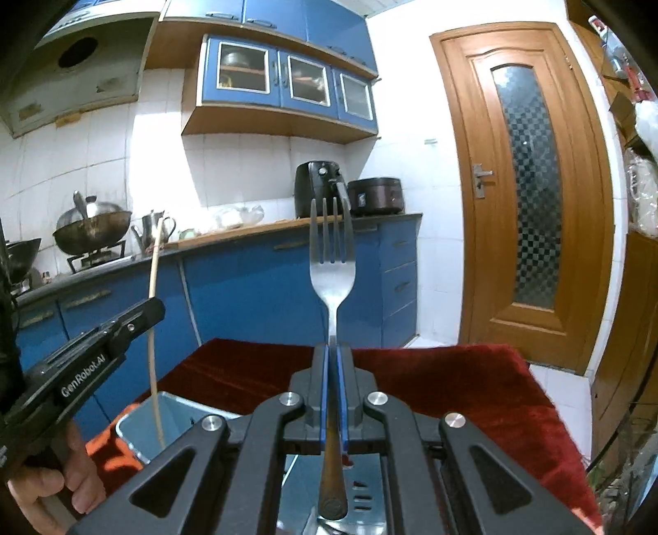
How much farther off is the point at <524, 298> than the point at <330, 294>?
89.3 cm
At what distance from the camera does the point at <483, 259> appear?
115.7 cm
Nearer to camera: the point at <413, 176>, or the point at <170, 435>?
the point at <170, 435>
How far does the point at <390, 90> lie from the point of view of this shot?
119.9 cm
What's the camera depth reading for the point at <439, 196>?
124.5 cm
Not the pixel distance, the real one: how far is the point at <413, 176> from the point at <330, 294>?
143.2 cm
